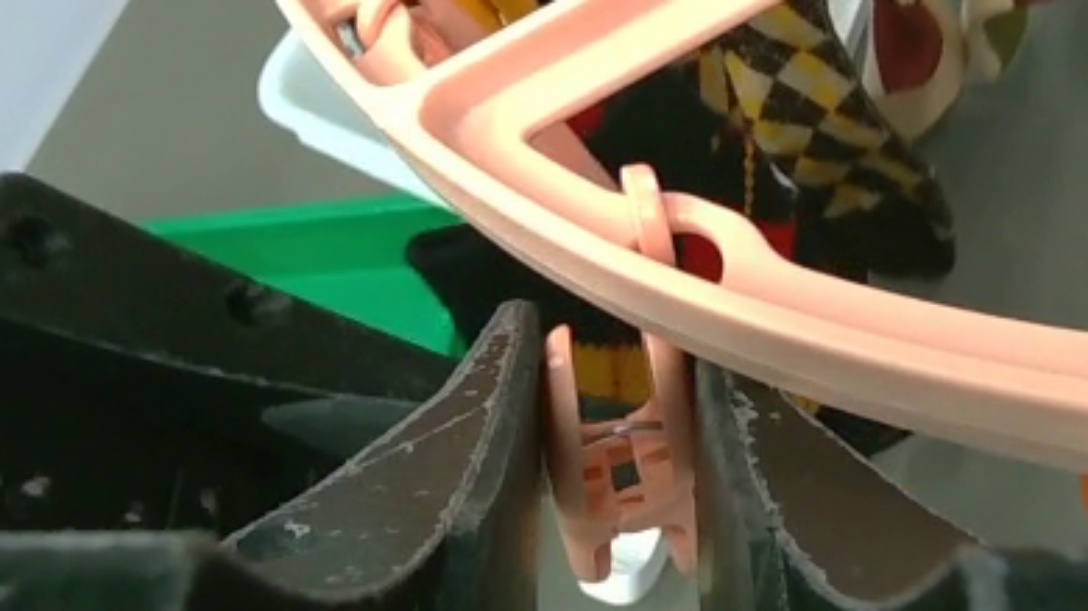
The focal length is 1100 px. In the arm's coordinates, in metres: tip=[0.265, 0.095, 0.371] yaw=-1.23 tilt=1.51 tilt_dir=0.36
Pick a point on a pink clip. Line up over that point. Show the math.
Pink clip: pixel (615, 467)
Where the gripper would land: (627, 330)
Error right in the picture ≈ 0.001 m
Error up in the picture ≈ -0.021 m
Picture right, in the arm's axes = (cos(yaw), sin(yaw)) = (cos(-1.23), sin(-1.23)) = (0.334, -0.942)
Picture up, in the arm's axes = (-sin(yaw), cos(yaw)) = (0.942, 0.334)
Move = error right × picture right + error up × picture up = 0.001 × (0.334, -0.942) + (-0.021) × (0.942, 0.334) = (-0.019, -0.008) m
Target = tip + move = (0.265, 0.095) + (-0.019, -0.008) = (0.246, 0.087) m
Length of the move = √((-0.019)² + (-0.008)²) = 0.021 m
Lined up before the move (within 0.02 m)? 0.021 ≥ 0.02, so no
